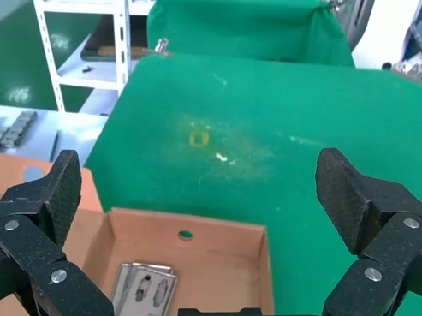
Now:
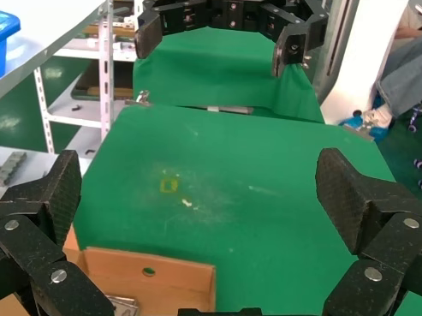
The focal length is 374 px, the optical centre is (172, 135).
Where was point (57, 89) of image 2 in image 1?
[66, 54]
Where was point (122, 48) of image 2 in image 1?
[134, 1]
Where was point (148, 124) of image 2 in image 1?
[170, 74]
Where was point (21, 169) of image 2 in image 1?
[32, 130]
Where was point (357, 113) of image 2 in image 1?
[387, 65]
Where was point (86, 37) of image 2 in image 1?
out of view
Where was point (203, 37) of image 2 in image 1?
out of view
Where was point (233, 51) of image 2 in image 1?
out of view
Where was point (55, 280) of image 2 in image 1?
on the gripper
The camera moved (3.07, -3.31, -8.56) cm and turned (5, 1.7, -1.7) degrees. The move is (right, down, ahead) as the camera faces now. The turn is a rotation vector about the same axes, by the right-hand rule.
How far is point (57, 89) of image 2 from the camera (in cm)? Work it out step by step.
In image 1: (66, 54)
Lens distortion: small
Without the rotation = (66, 54) rotated by (-5, -1.7, 1.7) degrees = (58, 84)
Parallax in y = 84 - 89 = -5 px, too small to triangulate
Depth by eye ≈ 233.0 cm
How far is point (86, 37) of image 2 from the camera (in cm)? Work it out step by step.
In image 1: out of view, so can't triangulate
Depth by eye ≈ 158.7 cm
